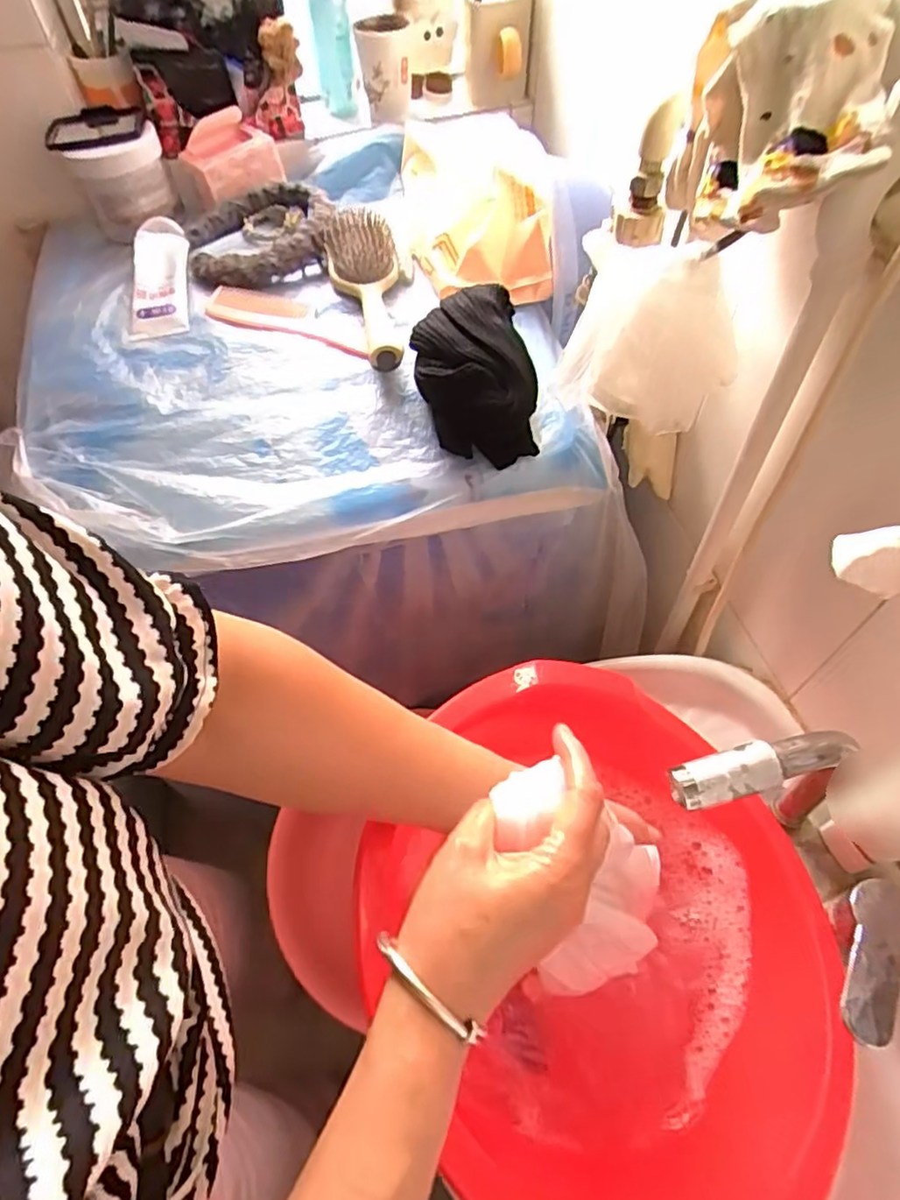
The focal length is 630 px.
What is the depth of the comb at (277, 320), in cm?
62.2
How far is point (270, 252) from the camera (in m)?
0.653
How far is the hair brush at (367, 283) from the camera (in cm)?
62.1
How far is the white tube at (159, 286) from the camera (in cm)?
64.9
